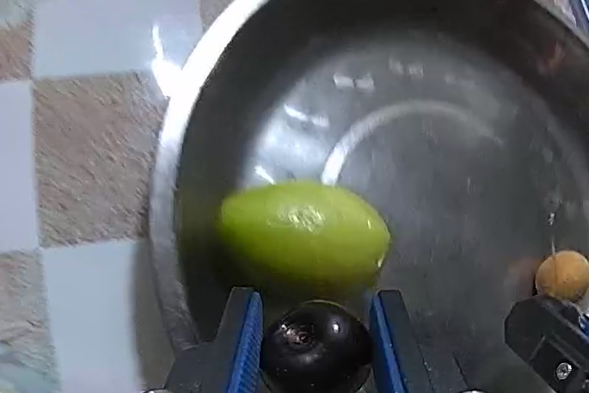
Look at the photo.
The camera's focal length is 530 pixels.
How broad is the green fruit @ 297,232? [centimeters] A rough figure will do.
3 centimeters
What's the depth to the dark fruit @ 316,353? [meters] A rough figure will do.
0.11 meters
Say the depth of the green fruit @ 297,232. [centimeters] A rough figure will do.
15 centimeters
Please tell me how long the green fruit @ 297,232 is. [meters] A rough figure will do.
0.05 meters
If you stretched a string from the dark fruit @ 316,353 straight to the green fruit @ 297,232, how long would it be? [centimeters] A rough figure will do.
5 centimeters
